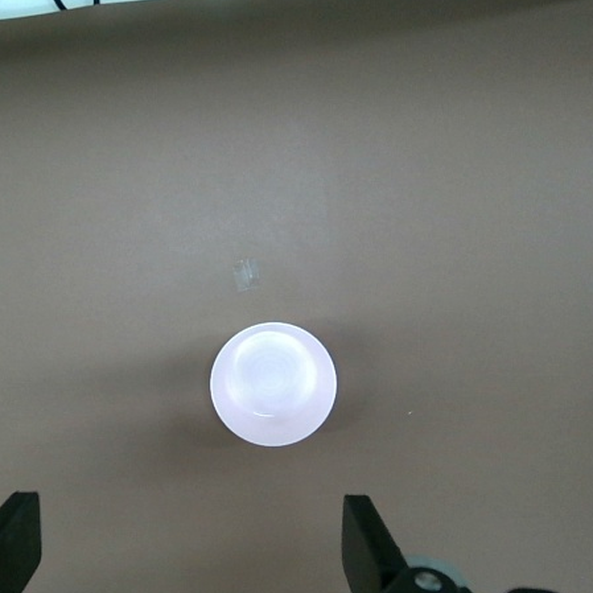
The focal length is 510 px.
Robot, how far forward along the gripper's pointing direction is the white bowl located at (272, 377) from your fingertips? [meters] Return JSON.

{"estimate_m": 0.362}

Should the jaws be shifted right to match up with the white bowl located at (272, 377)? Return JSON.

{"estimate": true}

